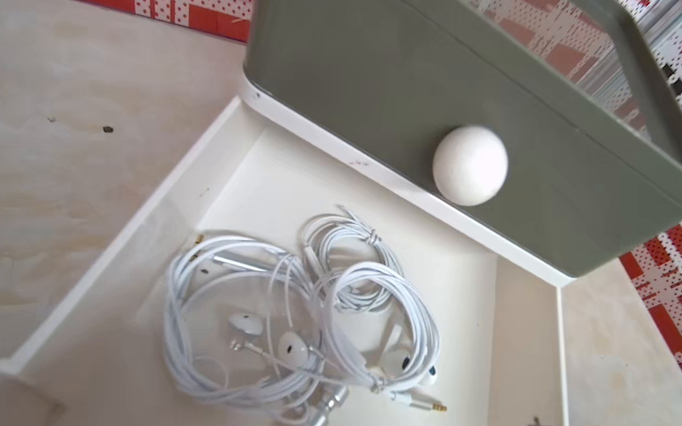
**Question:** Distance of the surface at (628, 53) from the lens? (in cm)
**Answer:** 22.9 centimetres or so.

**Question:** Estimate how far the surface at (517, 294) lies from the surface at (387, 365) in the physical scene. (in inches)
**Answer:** approx 3.9 inches

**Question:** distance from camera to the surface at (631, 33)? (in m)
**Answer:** Around 0.239 metres.

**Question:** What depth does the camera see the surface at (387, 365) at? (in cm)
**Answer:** The depth is 18.2 centimetres.

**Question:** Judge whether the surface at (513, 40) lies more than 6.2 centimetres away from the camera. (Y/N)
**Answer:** Y

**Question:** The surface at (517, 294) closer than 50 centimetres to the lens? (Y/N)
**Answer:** Y

